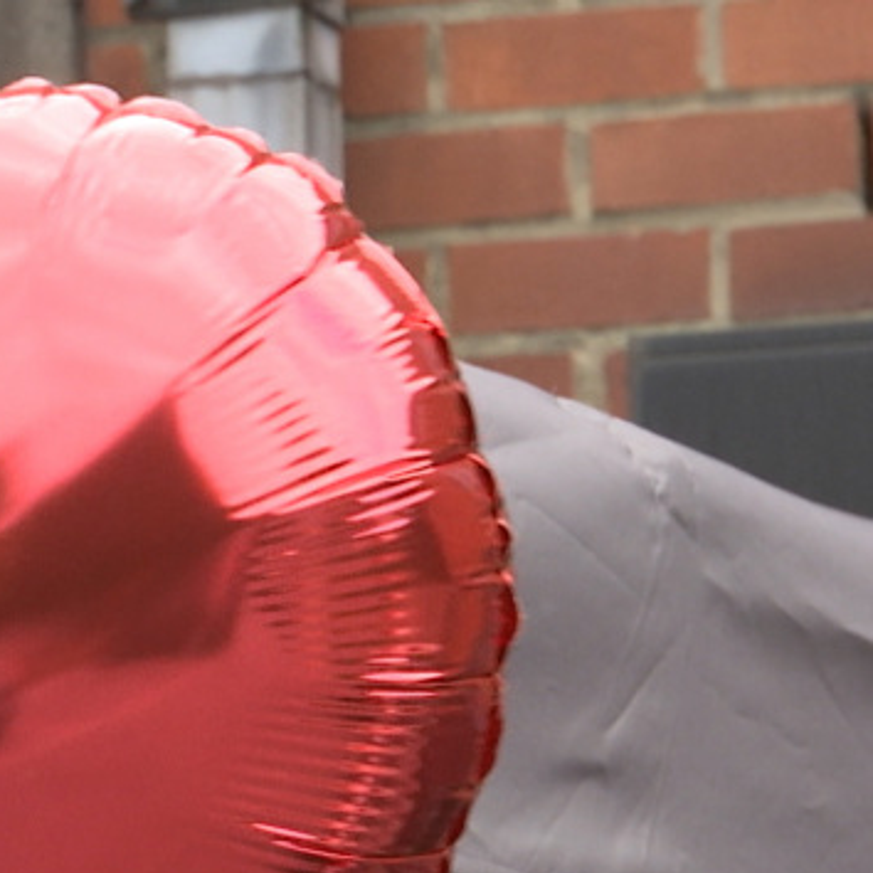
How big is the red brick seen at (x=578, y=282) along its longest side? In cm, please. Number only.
21
